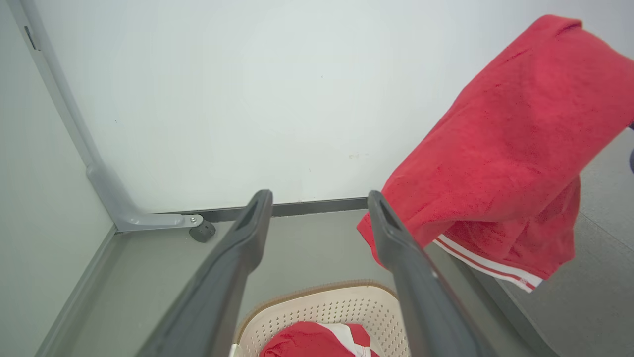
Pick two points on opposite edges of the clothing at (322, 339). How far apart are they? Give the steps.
Physical size ≈ 19.2 cm
Edge pixels: (272, 339), (370, 339)
Apparent size = 370 - 272 = 98 px
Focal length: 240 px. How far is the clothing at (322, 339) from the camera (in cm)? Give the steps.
Depth = focal length * physical size / apparent size = 240 * 19.2 / 98 = 47.0 cm
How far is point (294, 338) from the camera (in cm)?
42.5
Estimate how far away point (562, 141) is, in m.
0.121
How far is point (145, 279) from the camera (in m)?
0.537
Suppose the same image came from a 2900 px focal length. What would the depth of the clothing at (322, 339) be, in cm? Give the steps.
Depth = focal length * physical size / apparent size = 2900 * 19.2 / 98 = 568.2 cm
